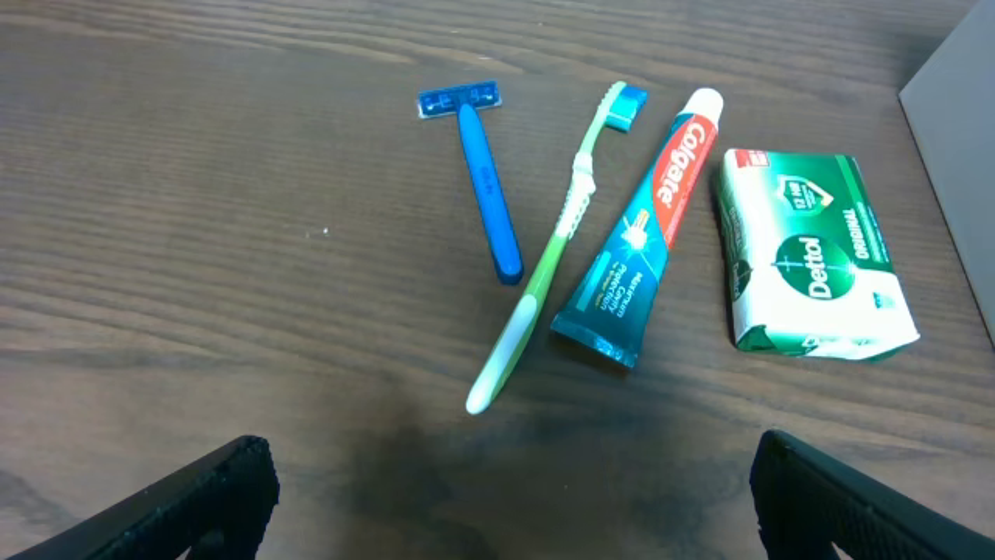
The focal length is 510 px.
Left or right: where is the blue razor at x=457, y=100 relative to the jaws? left
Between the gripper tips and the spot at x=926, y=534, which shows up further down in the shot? the spot at x=926, y=534
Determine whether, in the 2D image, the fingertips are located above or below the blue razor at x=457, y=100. below
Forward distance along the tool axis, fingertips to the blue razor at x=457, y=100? 7.8 inches
